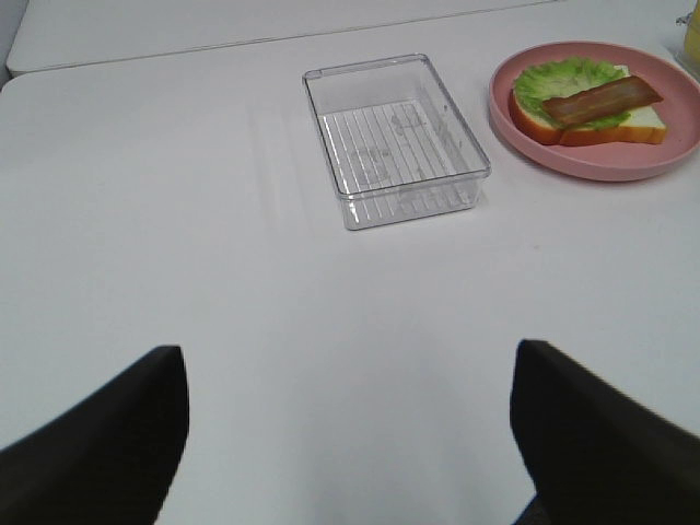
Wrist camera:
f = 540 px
Which is nearer in depth, the spot at pixel (162,259) or the spot at pixel (49,56)? The spot at pixel (162,259).
Depth estimate for the spot at pixel (677,186), please. No need to be exact. 501mm.
How far is the spot at pixel (697,298) from where the picture was taken? No need to be exact. 421mm.
Give the depth of the spot at pixel (329,499) relative to the camera. No need to be exact. 331mm.
Tell me the distance between the camera and the spot at pixel (457,72). No need to be exact. 633mm.
how far between the spot at pixel (697,298) and the spot at pixel (291,410)
No need to be exact. 320mm.
Please report the distance between the lens and the spot at pixel (291,410). No need to be exact. 368mm.
